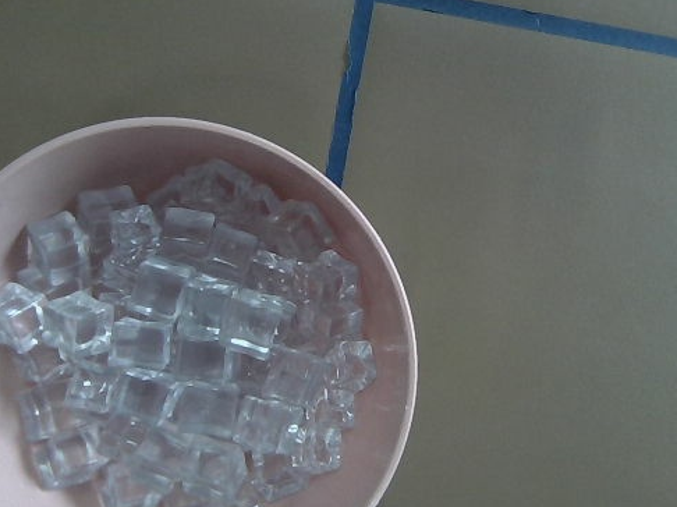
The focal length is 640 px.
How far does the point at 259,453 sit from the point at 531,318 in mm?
162

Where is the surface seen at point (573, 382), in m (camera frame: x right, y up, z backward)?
(0.131, -0.072, -0.354)

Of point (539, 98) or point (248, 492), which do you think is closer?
point (248, 492)

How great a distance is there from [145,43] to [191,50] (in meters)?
0.025

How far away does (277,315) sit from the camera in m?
0.294

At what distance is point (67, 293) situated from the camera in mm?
306

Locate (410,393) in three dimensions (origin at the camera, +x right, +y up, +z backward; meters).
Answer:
(0.029, -0.057, -0.264)

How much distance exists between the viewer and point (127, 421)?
1.014 feet

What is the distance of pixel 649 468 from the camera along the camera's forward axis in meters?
0.356

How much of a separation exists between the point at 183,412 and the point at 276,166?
0.411ft

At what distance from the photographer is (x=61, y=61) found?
0.354 metres

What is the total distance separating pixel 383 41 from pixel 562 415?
0.230 metres

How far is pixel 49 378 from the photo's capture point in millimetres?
310

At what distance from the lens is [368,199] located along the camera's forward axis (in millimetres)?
353

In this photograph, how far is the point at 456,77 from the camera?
0.348 m

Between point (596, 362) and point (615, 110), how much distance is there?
5.54 inches

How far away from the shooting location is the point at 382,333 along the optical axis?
30.3 centimetres

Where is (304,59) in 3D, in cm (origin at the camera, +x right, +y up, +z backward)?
(-1.8, 10.6, -35.0)

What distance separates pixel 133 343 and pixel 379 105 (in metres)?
0.175

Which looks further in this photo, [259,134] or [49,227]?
[259,134]

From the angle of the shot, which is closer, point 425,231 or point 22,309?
point 22,309
